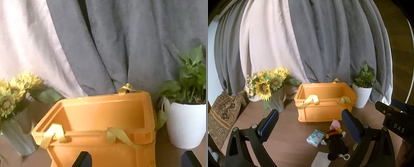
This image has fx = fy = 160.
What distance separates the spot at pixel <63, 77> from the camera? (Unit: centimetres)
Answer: 56.6cm
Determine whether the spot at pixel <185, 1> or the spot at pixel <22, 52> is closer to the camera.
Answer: The spot at pixel <185, 1>
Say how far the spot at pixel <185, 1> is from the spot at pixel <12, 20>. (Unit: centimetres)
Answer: 55.4cm
